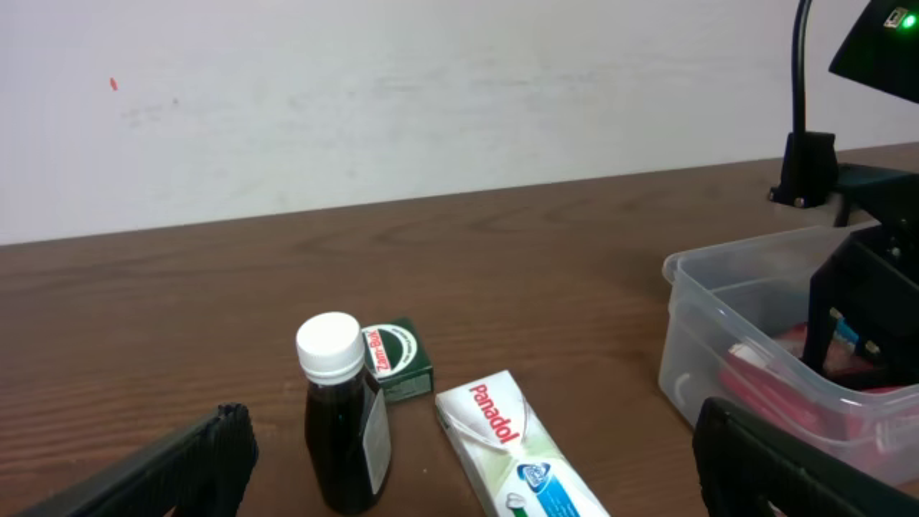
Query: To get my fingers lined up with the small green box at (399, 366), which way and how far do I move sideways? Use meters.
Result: left 0.042 m
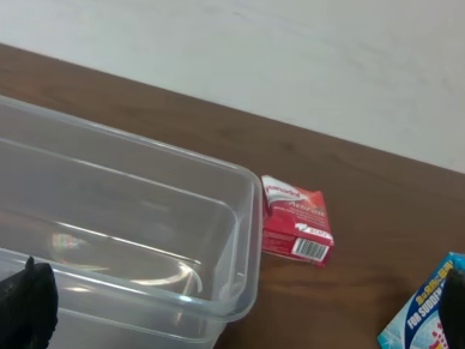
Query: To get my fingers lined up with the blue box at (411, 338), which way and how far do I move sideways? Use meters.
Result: right 0.116 m
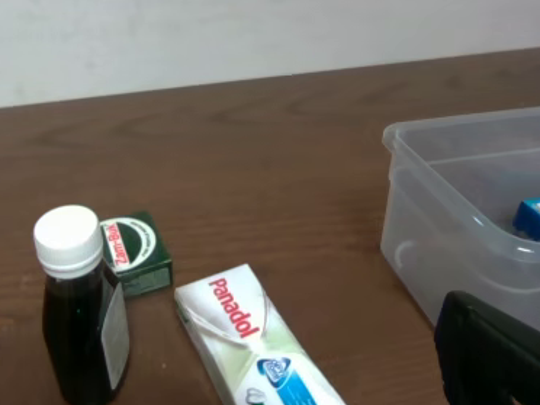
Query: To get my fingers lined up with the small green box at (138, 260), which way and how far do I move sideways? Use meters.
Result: left 0.042 m
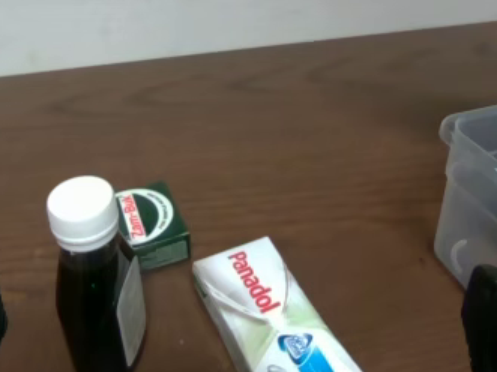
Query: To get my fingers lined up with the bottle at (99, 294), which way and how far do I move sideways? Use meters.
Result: left 0.054 m
